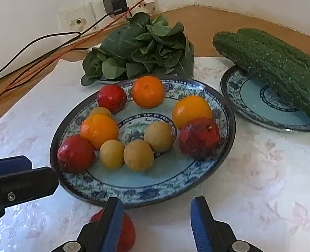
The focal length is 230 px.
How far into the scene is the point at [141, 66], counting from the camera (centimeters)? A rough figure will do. 29 cm or so.
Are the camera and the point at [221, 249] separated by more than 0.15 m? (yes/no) no
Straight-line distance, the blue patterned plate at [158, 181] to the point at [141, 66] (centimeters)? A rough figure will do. Around 17 cm.
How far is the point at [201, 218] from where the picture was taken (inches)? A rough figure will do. 4 in or so.
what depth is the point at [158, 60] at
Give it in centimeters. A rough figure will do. About 29 cm from the camera.
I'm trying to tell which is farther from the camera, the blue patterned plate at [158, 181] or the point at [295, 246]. The blue patterned plate at [158, 181] is more distant.
